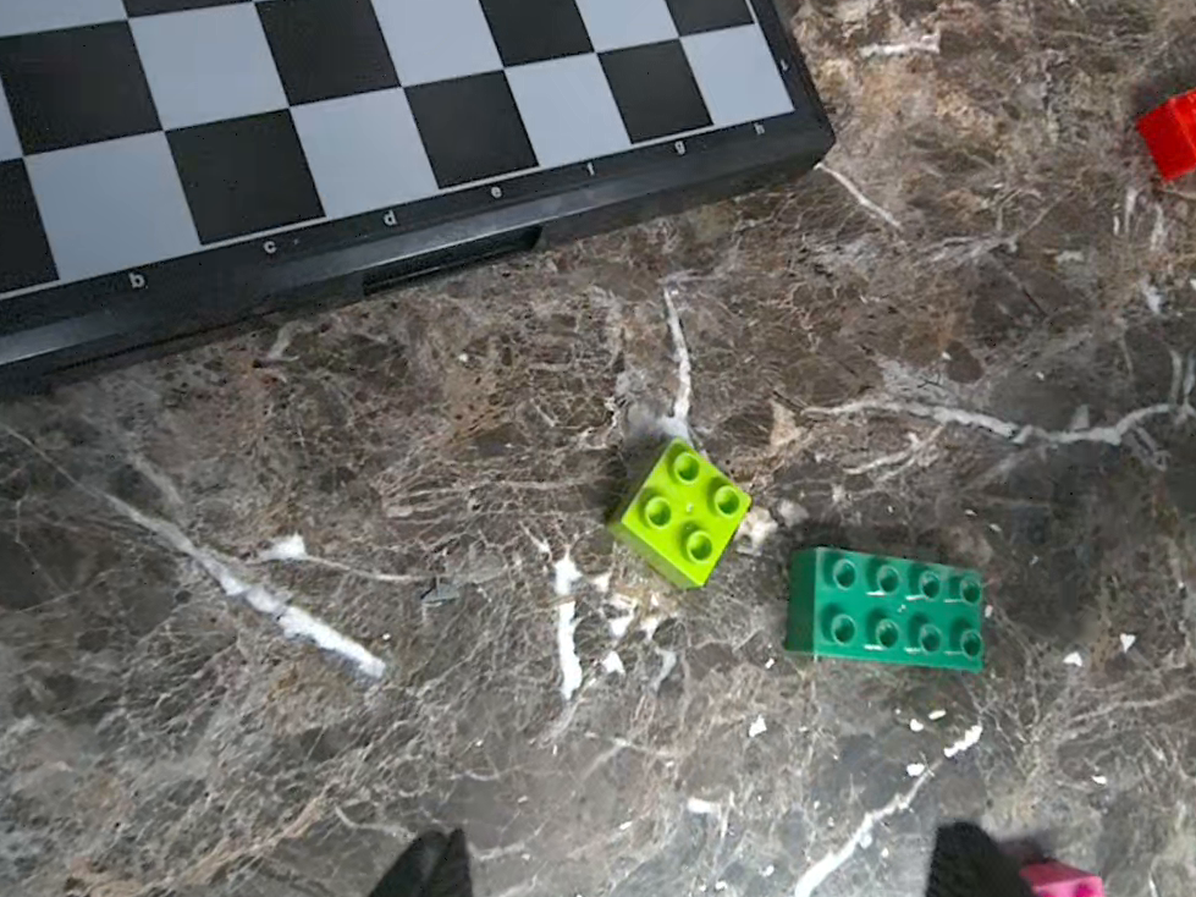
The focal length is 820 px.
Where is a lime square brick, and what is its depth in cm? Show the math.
Location: (677, 526)
Opposite edges: (650, 562), (717, 471)
Apparent size = sqrt((717 - 650)^2 + (562 - 471)^2) = 113 px
True size ≈ 3.4 cm
Depth = focal length * true size / apparent size = 820 * 3.4 / 113 = 24.7 cm
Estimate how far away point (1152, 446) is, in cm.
35.1
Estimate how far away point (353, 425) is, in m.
0.243
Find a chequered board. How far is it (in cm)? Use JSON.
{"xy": [181, 27], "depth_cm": 22.4}
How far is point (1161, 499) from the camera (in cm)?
34.6
